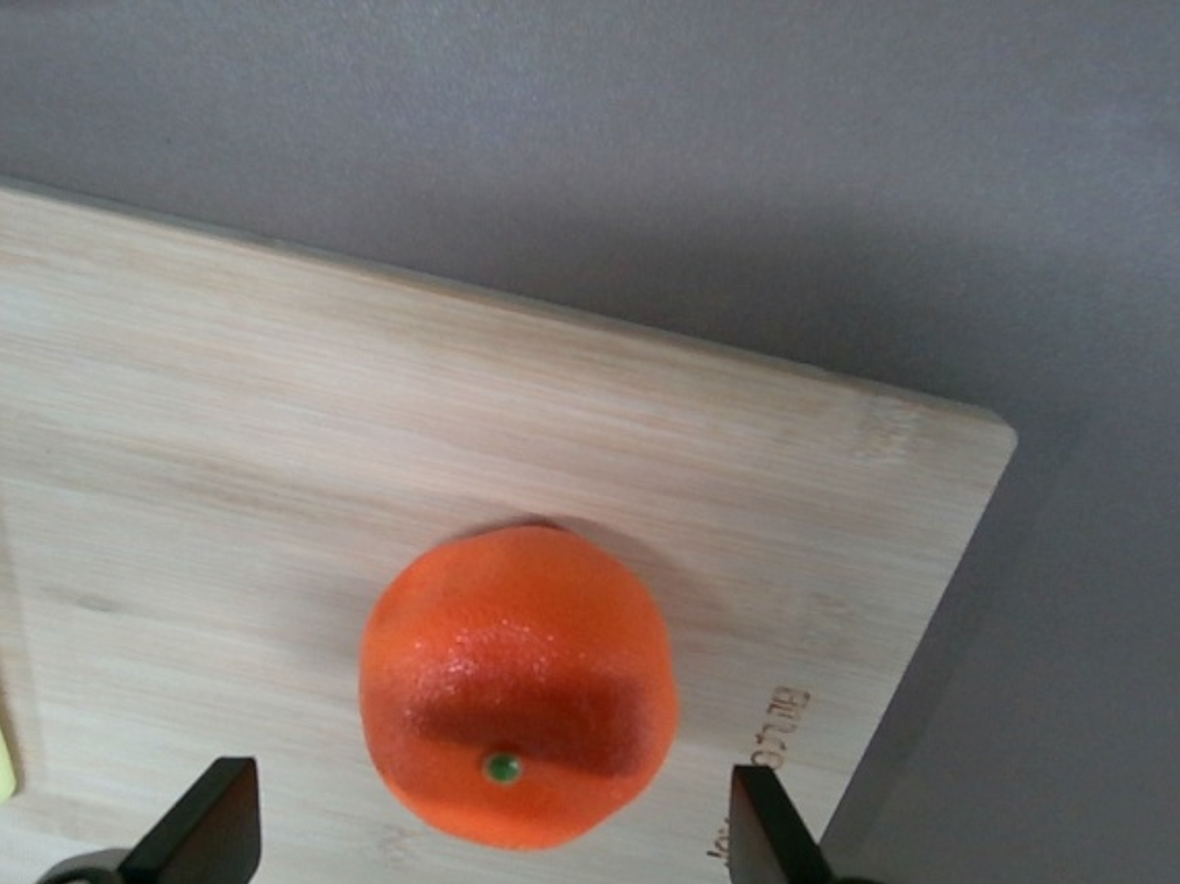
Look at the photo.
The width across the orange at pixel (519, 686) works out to 2.8 inches.
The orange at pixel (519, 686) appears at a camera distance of 6.4 inches.
